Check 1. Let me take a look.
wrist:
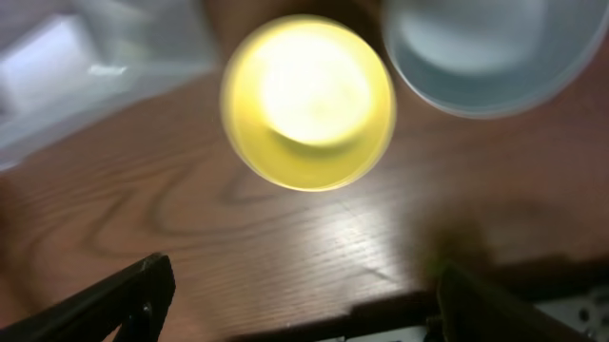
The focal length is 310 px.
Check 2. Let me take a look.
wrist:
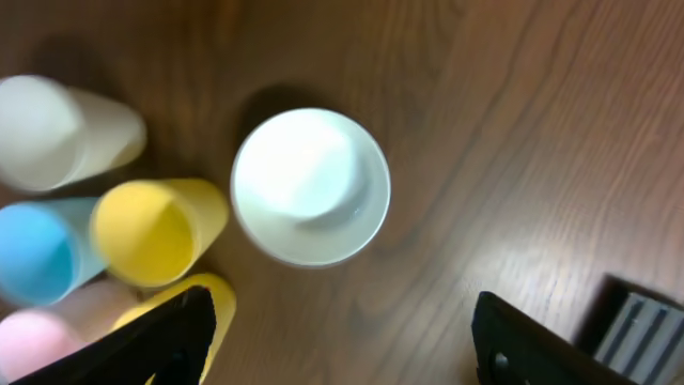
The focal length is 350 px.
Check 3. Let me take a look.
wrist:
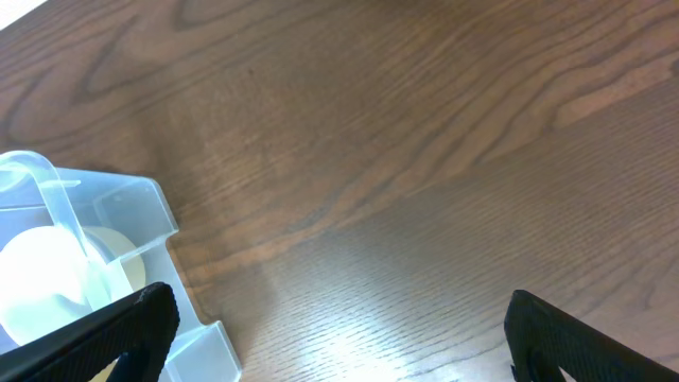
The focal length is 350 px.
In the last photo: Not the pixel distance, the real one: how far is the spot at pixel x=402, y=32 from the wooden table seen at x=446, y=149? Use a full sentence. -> Going straight from the spot at pixel x=402, y=32 to the wooden table seen at x=446, y=149 covers 11.5 cm.
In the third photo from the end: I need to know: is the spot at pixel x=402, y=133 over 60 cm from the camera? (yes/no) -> no
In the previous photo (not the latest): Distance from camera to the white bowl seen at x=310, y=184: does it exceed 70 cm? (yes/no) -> no
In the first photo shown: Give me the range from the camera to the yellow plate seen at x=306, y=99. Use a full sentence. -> The range from the camera to the yellow plate seen at x=306, y=99 is 26.2 cm.
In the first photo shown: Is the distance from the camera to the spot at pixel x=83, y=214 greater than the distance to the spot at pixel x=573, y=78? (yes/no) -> yes
